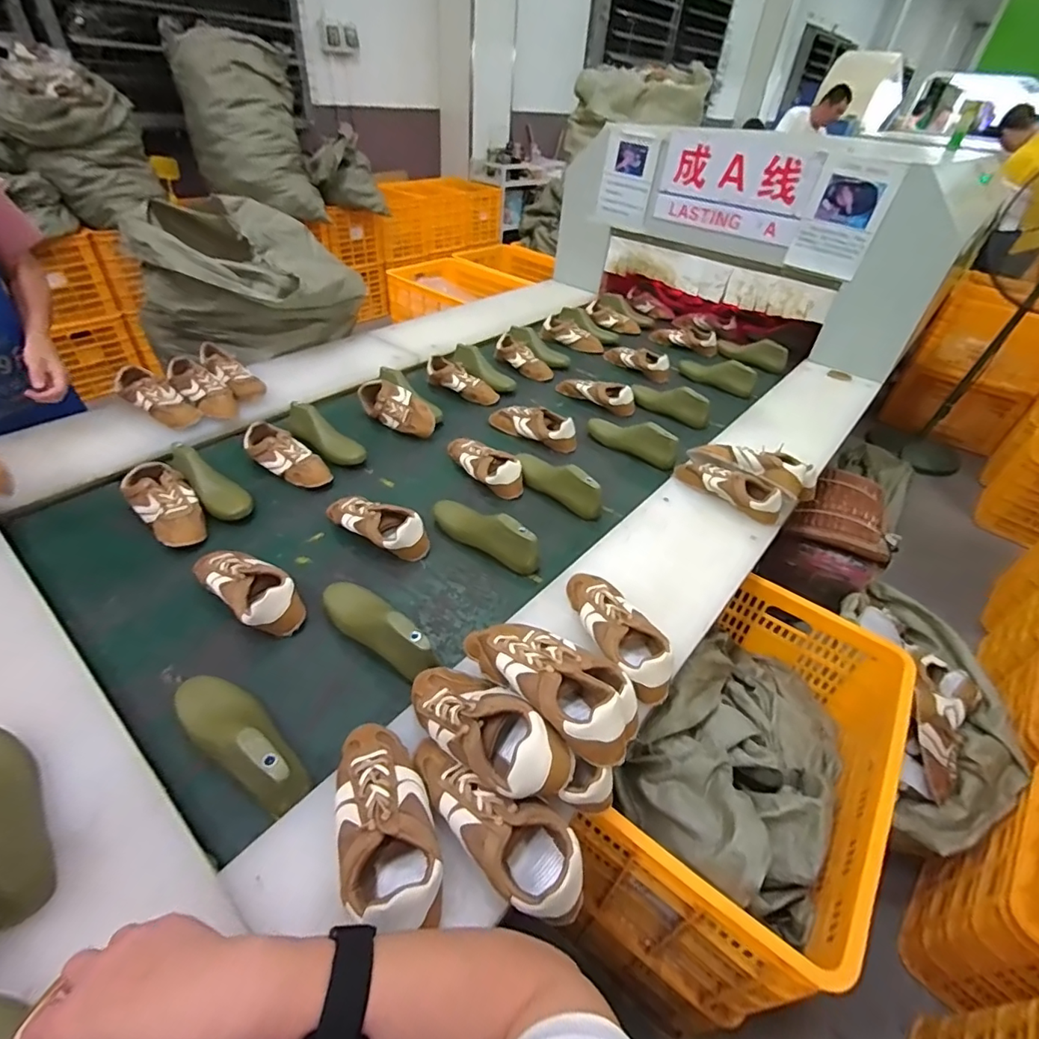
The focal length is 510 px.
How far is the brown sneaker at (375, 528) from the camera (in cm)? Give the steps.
Opposite edges: (330, 504), (428, 553)
True size across the view ~ 20.8 cm
Size in pixels = sqrt((428 - 330)**2 + (553 - 504)**2) = 110 px
Depth = focal length * true size / size in pixels = 510 * 20.8 / 110 = 96.4 cm
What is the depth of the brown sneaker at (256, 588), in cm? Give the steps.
Opposite edges: (208, 553), (292, 635)
True size across the view ~ 19.2 cm
Size in pixels = sqrt((292 - 208)**2 + (635 - 553)**2) = 117 px
Depth = focal length * true size / size in pixels = 510 * 19.2 / 117 = 83.7 cm
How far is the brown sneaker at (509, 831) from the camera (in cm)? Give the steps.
Opposite edges: (428, 738), (567, 923)
True size across the view ~ 25.0 cm
Size in pixels = sqrt((567 - 428)**2 + (923 - 738)**2) = 231 px
Depth = focal length * true size / size in pixels = 510 * 25.0 / 231 = 55.2 cm
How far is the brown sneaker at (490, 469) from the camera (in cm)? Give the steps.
Opposite edges: (452, 441), (523, 492)
True size across the view ~ 19.7 cm
Size in pixels = sqrt((523 - 452)**2 + (492 - 441)**2) = 87 px
Depth = focal length * true size / size in pixels = 510 * 19.7 / 87 = 115.5 cm
